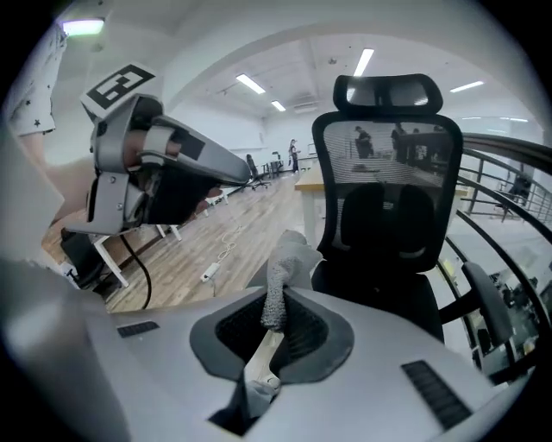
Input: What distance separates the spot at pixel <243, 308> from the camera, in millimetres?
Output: about 71mm
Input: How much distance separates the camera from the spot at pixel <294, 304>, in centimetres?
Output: about 8.4cm
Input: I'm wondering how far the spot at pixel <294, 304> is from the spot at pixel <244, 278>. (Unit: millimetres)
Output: about 1116mm
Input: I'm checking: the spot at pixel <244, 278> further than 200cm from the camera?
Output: no
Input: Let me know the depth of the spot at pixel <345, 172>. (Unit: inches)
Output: about 14.8in
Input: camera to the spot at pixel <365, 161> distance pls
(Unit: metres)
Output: about 0.337m
